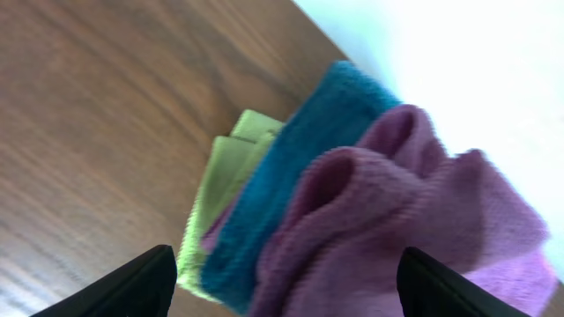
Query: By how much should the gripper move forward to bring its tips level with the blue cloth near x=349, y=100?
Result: 71 millimetres.
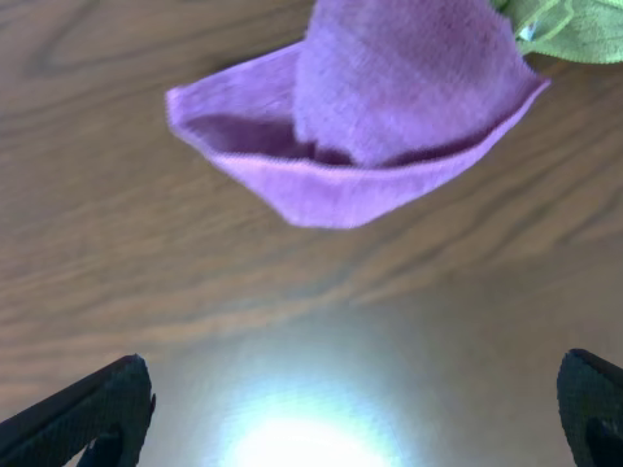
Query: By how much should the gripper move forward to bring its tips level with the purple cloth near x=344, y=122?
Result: 180 millimetres.
